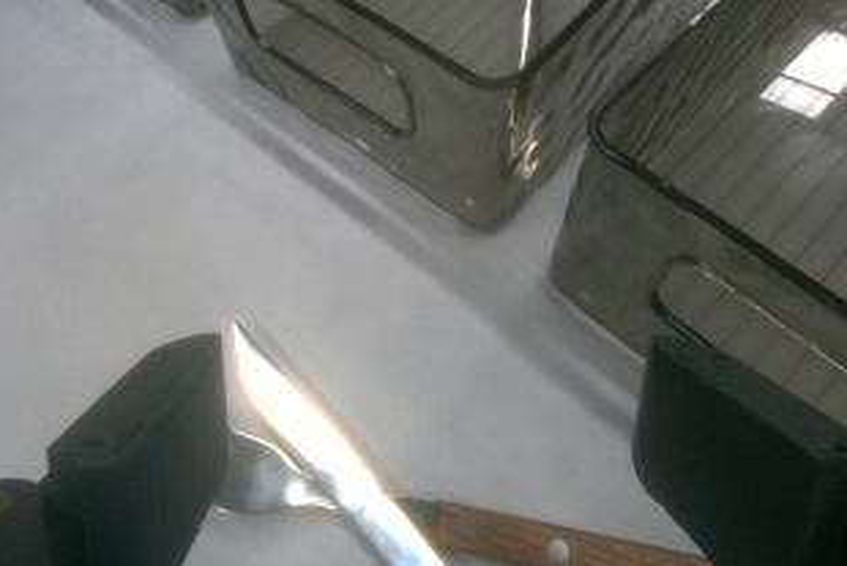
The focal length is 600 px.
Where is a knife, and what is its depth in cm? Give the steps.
Location: (315, 436)
Edge pixels: (345, 515), (379, 487)
Apparent size = √((379 - 345)² + (515 - 487)²) = 44 px
True size ≈ 1.4 cm
Depth = focal length × true size / apparent size = 600 × 1.4 / 44 = 19.1 cm
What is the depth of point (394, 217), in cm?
23.0
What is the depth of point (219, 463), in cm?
9.6
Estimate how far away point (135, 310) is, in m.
0.229
